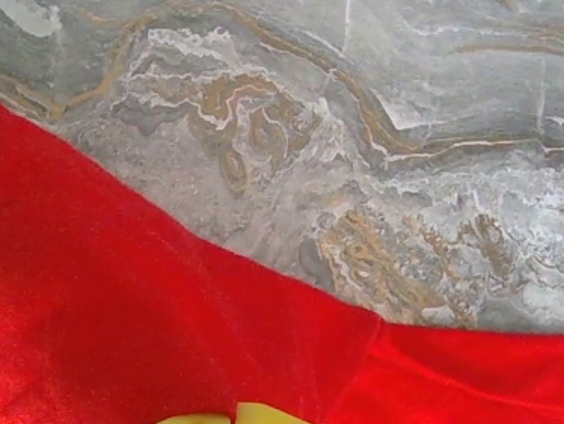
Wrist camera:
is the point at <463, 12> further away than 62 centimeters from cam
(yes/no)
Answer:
No
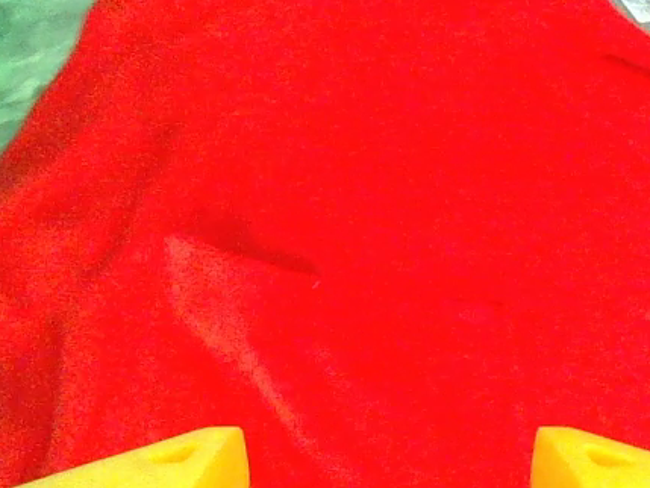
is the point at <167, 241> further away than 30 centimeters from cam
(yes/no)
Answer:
No
